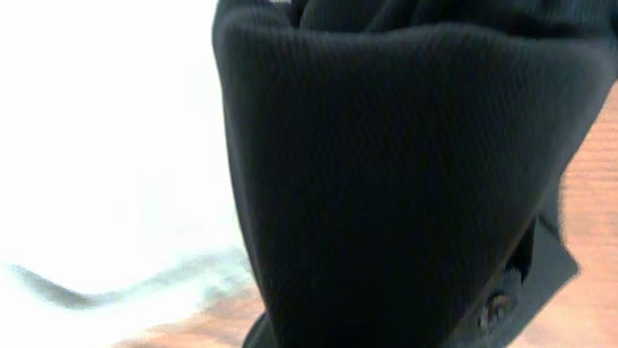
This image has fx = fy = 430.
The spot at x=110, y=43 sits 30.4 cm from the camera.
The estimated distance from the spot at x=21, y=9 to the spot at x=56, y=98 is 7.8 cm.
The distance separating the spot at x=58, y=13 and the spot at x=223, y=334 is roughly 25.4 cm.
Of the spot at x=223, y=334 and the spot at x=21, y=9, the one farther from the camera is the spot at x=21, y=9.
